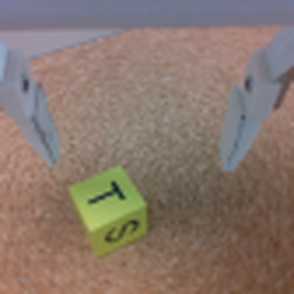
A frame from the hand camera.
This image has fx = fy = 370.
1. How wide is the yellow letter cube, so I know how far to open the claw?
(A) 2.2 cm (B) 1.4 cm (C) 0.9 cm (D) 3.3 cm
D
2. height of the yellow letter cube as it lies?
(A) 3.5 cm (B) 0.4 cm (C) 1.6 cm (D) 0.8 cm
A
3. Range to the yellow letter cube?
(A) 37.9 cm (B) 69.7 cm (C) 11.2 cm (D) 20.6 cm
D
